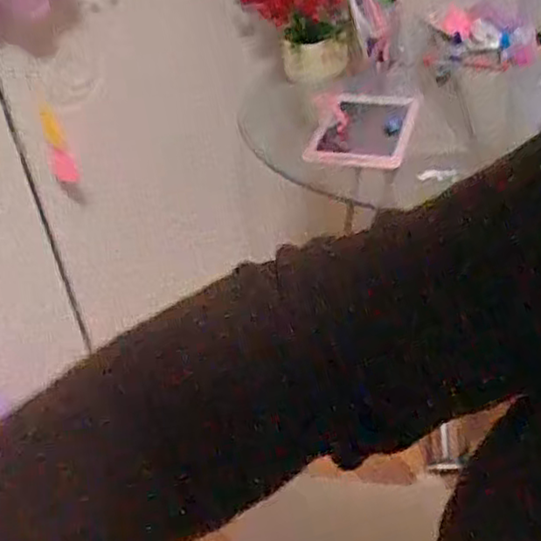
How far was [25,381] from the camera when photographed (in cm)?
148.0

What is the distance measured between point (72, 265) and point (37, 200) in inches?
8.78

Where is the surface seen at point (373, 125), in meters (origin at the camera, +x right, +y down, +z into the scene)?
(0.161, -0.226, 1.042)

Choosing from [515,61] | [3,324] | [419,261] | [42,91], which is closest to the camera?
[419,261]

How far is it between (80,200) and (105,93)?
22.5cm

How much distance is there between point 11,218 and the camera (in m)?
1.190

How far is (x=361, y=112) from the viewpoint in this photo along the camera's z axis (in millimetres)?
1018

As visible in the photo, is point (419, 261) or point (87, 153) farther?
point (87, 153)

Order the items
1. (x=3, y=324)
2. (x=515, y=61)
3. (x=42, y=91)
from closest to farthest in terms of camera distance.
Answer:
(x=42, y=91)
(x=515, y=61)
(x=3, y=324)

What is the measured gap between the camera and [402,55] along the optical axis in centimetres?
114.2

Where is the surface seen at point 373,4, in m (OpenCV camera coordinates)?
(0.167, -0.432, 1.079)

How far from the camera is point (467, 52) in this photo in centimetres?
112.8

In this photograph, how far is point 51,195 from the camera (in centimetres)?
119.0

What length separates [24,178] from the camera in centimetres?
113.5

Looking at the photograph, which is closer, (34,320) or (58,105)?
(58,105)

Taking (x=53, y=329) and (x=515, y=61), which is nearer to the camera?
(x=515, y=61)

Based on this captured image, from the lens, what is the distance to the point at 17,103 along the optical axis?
3.338ft

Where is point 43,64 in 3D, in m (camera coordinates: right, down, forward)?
(-0.318, -0.290, 0.964)

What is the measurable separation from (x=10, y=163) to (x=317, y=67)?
517 millimetres

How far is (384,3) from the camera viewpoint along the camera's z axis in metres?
1.105

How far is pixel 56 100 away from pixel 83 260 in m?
0.431

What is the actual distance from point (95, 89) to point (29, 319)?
544mm

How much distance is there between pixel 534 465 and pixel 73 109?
3.040ft
